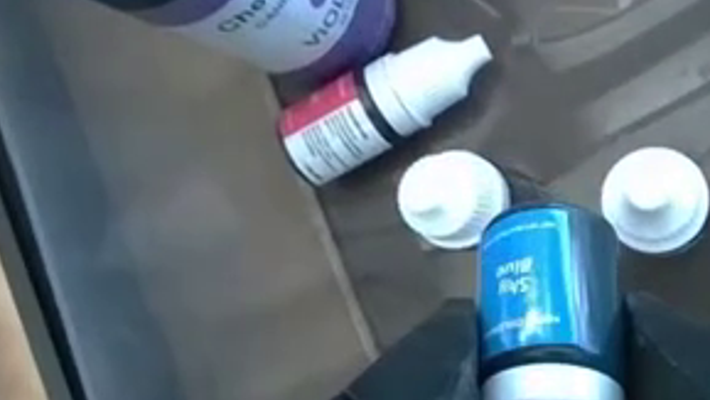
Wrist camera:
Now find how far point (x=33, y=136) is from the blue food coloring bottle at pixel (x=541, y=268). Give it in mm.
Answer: 174
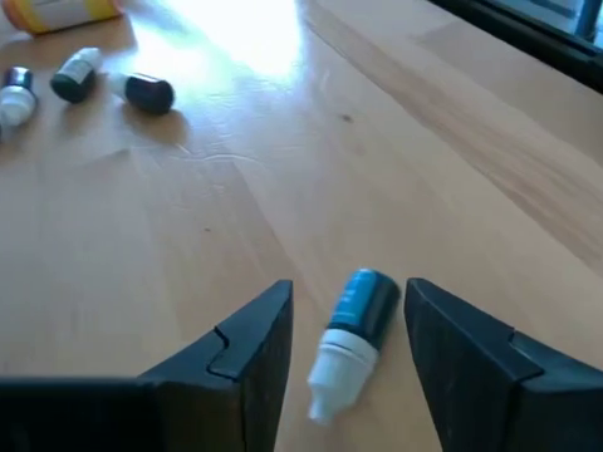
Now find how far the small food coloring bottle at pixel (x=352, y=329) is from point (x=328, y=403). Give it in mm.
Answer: 22
